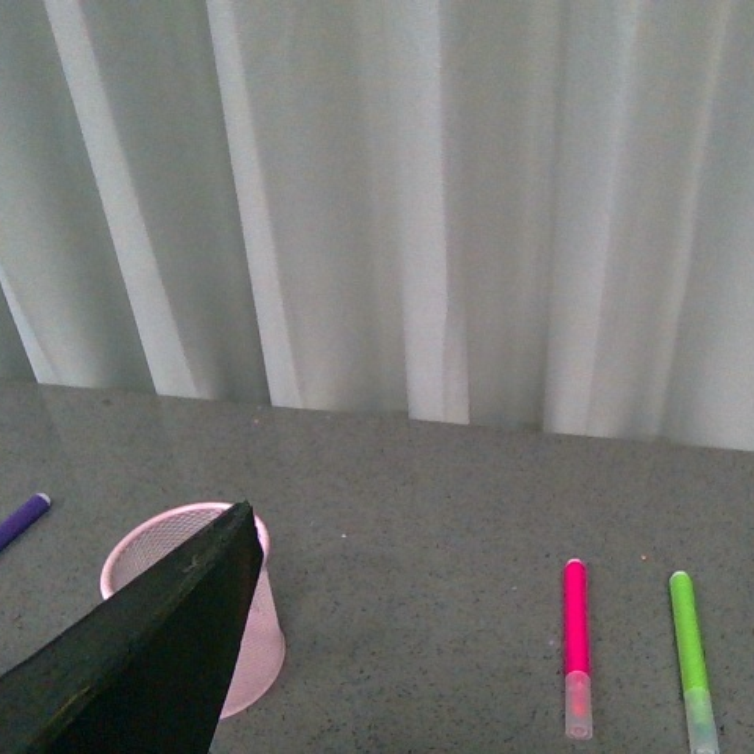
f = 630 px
Query: What is the depth value of the green marker @ [690, 662]? I need it in centimetres.
Result: Depth: 39.0 centimeters.
Query: How much lateral travel brings the tool tip in line with the pink pen @ [575, 646]? I need it in centimetres.
Result: Probably 7.0 centimeters right.
Query: Is the gripper going to be short of the pink pen @ [575, 646] even after moving 30 centimeters in the direction it points? Yes or no?
Result: No.
Query: Along the line the hand is pointing, how far ahead of the fingertips does the cup @ [264, 627] lie? I need it in centimetres.
Result: Around 18.0 centimeters forward.
Query: Which horizontal and vertical shift centers the end effector on the green marker @ [690, 662]? I need it in centimetres.
Result: You'd go 14.0 centimeters right and 27.6 centimeters down.
Query: Based on this wrist cam shot, is the cup @ [264, 627] left of where the TCP is now? Yes or no?
Result: Yes.
Query: how far up or down should you move the gripper, in its own frame, to line up on the pink pen @ [575, 646]? I need it in centimetres.
Result: Jog 28.0 centimeters down.
Query: In the end effector frame, what up/down move lines me up with the cup @ [264, 627]? I need it in centimetres.
Result: Offset is 25.1 centimeters down.
